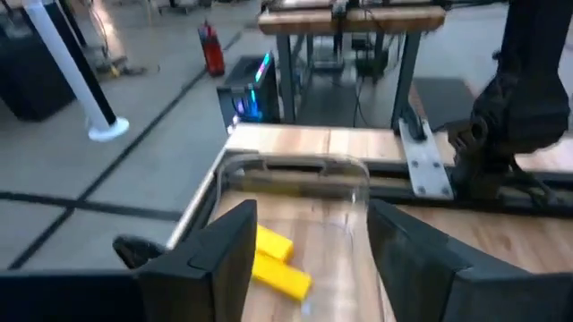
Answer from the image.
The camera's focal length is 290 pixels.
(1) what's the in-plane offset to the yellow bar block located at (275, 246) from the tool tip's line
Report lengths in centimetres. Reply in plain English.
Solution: Move 2.7 cm left and 15.6 cm down.
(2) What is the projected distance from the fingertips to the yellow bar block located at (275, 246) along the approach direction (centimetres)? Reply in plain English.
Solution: It's 19.5 cm.
